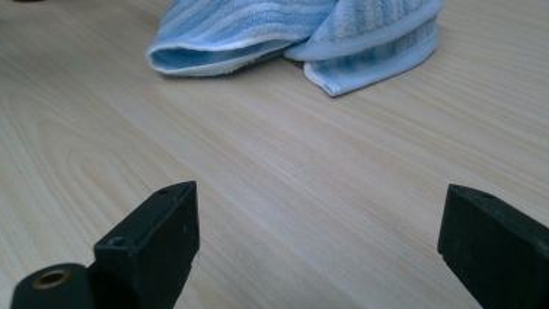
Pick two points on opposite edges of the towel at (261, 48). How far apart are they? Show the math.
Physical size ≈ 21.1 cm
Opposite edges: (147, 48), (434, 48)
Size in the image = 434 − 147 = 287 px
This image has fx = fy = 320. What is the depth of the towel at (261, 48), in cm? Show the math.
Depth = focal length × physical size / size in the image = 320 × 21.1 / 287 = 23.5 cm
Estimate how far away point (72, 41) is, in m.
0.259
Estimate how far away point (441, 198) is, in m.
0.165
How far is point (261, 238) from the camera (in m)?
0.150
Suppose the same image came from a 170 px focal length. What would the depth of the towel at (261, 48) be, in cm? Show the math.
Depth = focal length × physical size / size in the image = 170 × 21.1 / 287 = 12.5 cm
